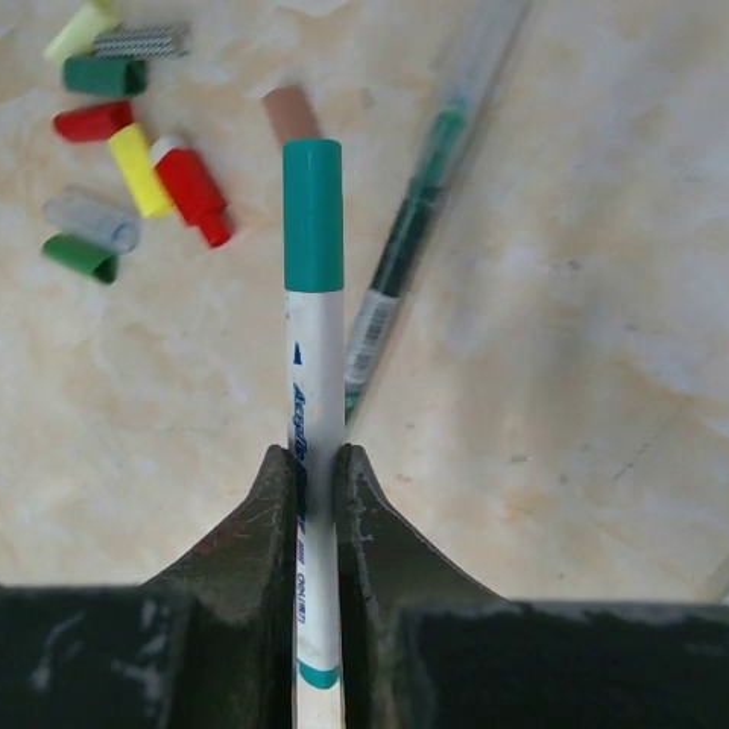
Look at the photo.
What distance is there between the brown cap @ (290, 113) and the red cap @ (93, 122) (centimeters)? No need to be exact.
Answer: I'd say 8 centimeters.
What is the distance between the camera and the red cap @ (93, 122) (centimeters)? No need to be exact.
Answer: I'd say 23 centimeters.
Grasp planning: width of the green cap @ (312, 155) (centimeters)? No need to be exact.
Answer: Looks like 1 centimeter.
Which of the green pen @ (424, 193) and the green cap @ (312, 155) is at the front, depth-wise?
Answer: The green cap is nearer the lens.
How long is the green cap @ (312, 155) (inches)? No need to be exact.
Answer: I'd put the green cap @ (312, 155) at 1 inch.
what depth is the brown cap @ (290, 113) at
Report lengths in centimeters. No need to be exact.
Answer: Approximately 20 centimeters.
